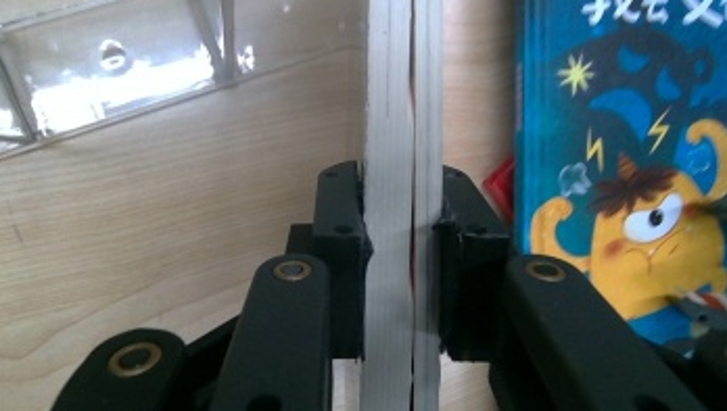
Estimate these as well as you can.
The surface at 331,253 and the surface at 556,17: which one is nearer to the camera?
surface at 331,253

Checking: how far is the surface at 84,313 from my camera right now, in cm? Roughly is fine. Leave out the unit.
19

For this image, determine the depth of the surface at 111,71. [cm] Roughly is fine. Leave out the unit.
18

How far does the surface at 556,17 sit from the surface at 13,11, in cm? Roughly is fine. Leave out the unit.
22

